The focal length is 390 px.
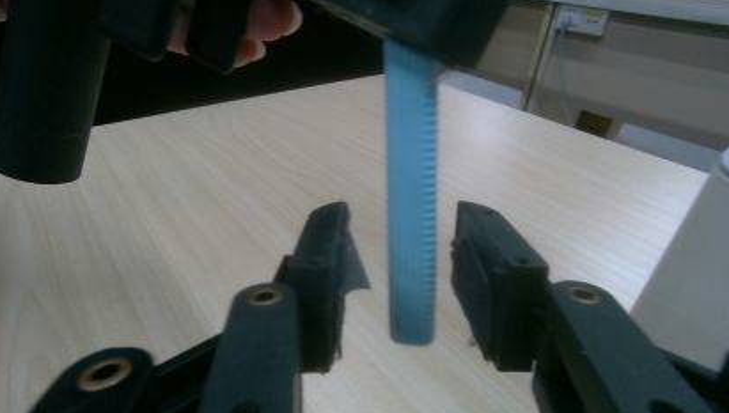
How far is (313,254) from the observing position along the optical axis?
0.253 ft

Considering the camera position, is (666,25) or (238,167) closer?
(238,167)

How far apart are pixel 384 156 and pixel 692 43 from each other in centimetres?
134.5

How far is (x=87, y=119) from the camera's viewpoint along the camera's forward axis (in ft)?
0.421

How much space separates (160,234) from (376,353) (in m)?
0.164

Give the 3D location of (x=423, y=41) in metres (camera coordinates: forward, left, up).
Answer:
(0.077, -0.012, 0.033)

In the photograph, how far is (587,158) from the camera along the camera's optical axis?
0.386m

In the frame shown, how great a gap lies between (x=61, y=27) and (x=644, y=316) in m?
0.241

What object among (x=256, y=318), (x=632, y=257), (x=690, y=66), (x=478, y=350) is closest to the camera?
(x=256, y=318)

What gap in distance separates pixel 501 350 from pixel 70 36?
14.3cm

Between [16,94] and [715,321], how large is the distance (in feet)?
0.819

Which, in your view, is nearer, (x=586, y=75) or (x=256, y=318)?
(x=256, y=318)

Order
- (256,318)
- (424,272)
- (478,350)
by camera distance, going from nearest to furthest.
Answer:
1. (256,318)
2. (424,272)
3. (478,350)

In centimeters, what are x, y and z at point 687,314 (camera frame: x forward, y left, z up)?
(15.2, -12.9, -4.3)

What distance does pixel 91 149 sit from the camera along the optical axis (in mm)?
342

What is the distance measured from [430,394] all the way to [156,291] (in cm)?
15.6

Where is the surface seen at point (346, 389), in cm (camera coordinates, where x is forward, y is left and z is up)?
(17.3, 0.8, -8.2)

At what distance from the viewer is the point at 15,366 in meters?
0.174

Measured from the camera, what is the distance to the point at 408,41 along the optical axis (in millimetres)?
79

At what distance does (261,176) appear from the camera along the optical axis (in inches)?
12.67

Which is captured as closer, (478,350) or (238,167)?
(478,350)

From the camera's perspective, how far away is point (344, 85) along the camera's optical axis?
0.531 m

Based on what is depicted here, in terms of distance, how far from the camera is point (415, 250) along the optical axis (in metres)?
0.098
